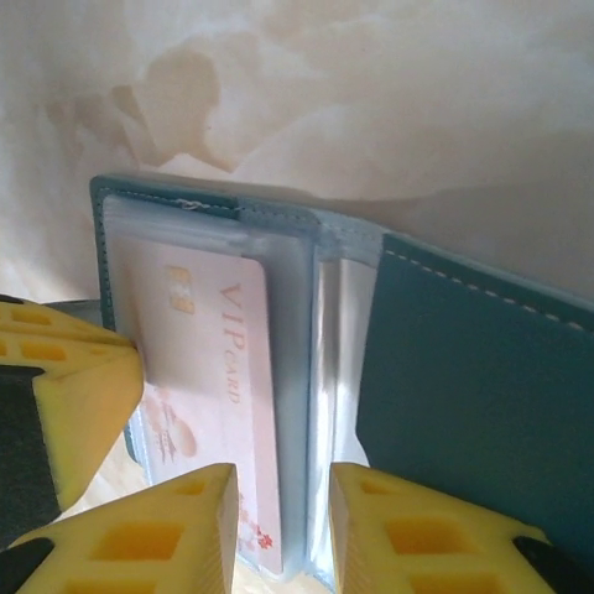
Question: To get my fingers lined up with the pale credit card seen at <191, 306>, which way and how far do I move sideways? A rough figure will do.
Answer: left: 2 centimeters

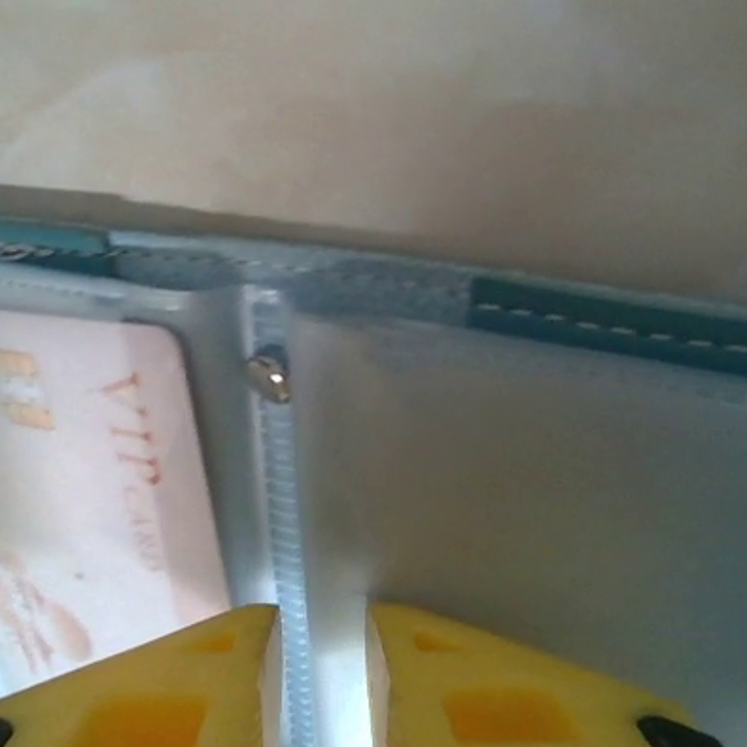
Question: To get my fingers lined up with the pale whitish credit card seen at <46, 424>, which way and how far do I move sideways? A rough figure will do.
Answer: left: 4 centimeters

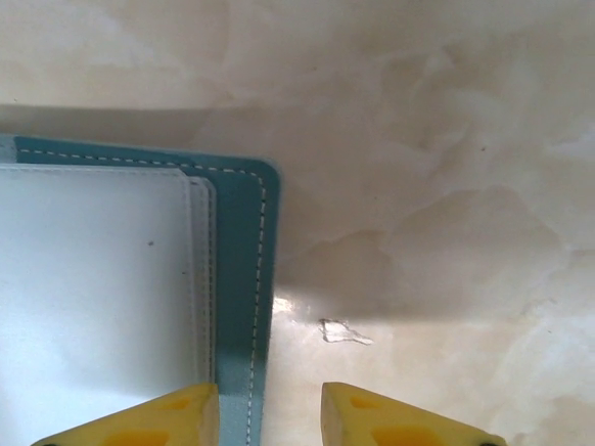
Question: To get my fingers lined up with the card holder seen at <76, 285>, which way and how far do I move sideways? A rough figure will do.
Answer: left: 5 centimeters

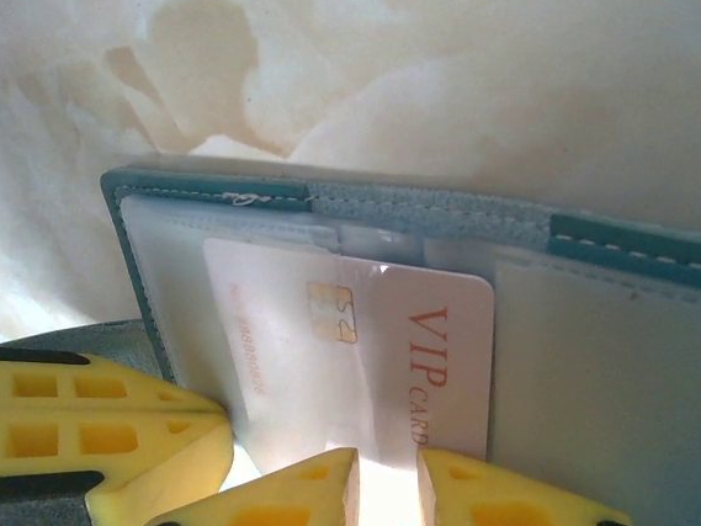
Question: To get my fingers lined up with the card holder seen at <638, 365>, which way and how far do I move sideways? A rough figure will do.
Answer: right: 3 centimeters

